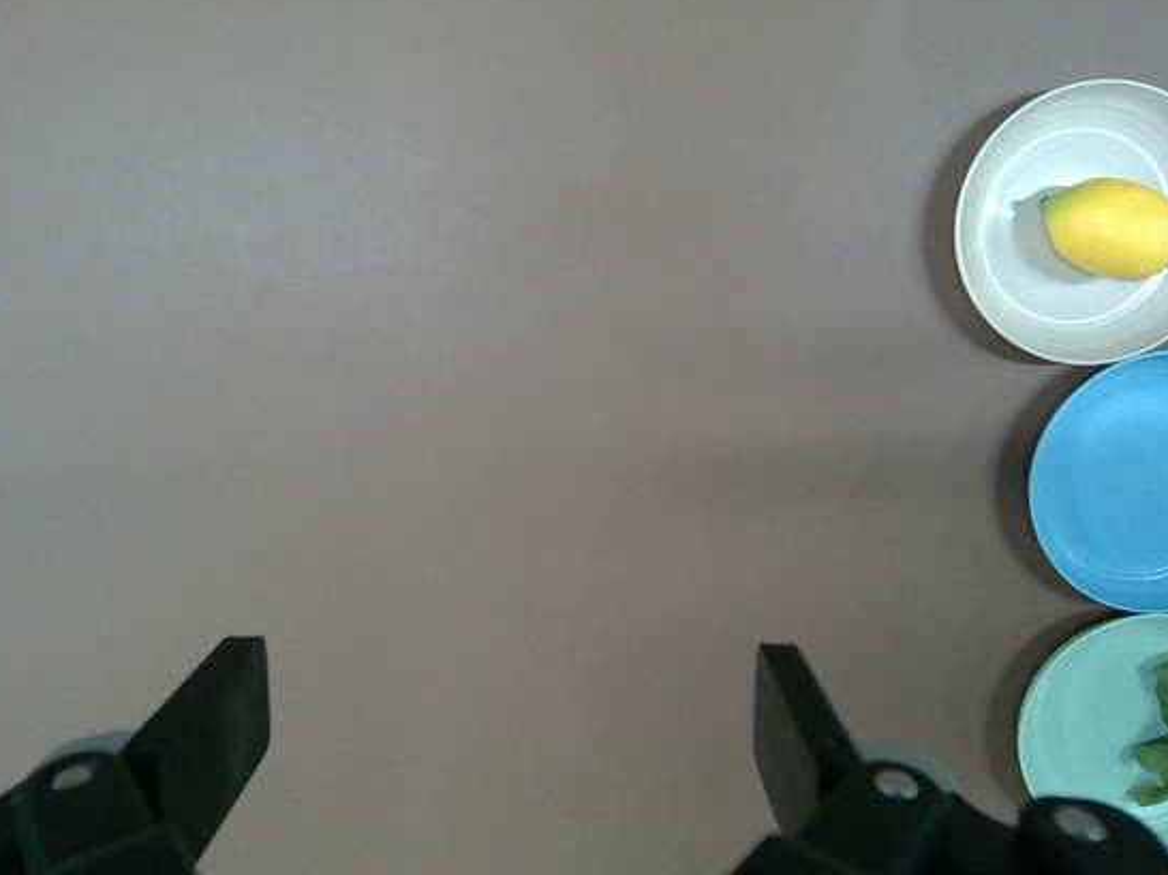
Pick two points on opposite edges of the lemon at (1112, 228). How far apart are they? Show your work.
True size ≈ 6.1 cm
Edges: (1105, 274), (1120, 181)
Size in the image = √((1120 - 1105)² + (274 - 181)²) = 94 px
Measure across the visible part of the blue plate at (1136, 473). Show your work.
True size ≈ 19.2 cm
Edges: (1135, 358), (1135, 610)
Size in the image = 610 - 358 = 252 px
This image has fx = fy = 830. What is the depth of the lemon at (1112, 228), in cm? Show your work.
Distance from the camera = focal length × true size / size in the image = 830 × 6.1 / 94 = 53.9 cm
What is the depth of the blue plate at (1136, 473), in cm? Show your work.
Distance from the camera = focal length × true size / size in the image = 830 × 19.2 / 252 = 63.2 cm
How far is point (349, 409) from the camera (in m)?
0.62
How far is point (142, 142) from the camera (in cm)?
60.1
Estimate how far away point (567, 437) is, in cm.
62.4
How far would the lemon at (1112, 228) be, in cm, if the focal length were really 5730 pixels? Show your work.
Distance from the camera = focal length × true size / size in the image = 5730 × 6.1 / 94 = 371.8 cm
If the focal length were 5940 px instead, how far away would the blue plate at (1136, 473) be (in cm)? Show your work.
Distance from the camera = focal length × true size / size in the image = 5940 × 19.2 / 252 = 452.6 cm
